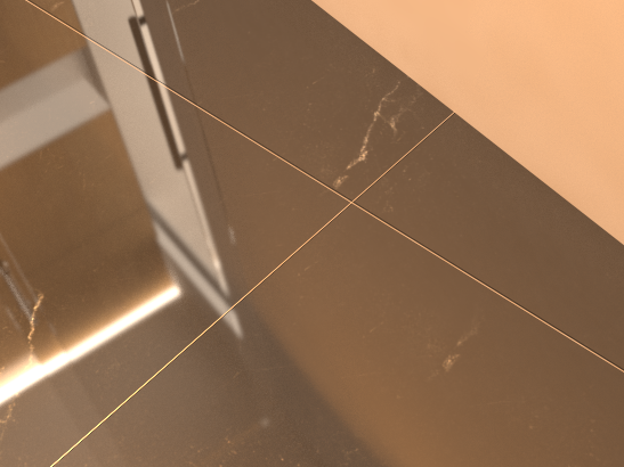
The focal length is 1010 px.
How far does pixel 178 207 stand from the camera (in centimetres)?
217

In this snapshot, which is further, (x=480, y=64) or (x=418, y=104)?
(x=418, y=104)

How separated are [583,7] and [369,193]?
2.00ft

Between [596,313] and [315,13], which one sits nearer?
[596,313]

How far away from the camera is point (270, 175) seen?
2.20m

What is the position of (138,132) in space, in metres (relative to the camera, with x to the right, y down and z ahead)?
(-0.40, -0.23, 2.34)

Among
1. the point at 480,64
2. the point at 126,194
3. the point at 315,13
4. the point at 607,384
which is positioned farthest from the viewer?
the point at 315,13

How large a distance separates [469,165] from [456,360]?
493 millimetres

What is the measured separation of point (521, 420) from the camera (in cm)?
175

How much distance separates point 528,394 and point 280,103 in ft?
3.07

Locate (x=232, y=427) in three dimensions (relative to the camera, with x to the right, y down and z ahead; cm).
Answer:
(-14, 35, 181)

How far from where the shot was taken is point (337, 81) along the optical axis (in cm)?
237

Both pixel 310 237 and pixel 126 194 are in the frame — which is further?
pixel 126 194

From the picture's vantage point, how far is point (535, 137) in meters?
2.04

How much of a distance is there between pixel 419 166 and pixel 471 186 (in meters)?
0.12

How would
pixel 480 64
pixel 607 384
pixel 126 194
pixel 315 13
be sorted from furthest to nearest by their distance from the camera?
pixel 315 13 → pixel 126 194 → pixel 480 64 → pixel 607 384

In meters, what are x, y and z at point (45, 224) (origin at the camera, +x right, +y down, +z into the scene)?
(-0.58, -0.02, 2.19)

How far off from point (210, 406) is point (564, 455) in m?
0.63

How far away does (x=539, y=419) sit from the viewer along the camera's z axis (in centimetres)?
175

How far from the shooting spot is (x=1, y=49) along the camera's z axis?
260 centimetres

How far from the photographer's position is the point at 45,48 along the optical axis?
258 cm

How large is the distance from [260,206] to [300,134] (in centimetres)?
22

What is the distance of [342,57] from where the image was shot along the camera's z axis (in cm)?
243
